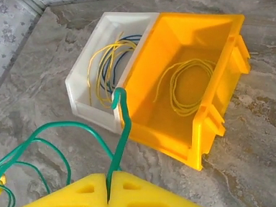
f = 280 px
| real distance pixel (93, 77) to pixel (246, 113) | 10 inches |
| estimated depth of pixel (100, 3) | 25 inches |
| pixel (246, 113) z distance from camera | 14 inches |
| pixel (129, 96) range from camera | 15 inches |
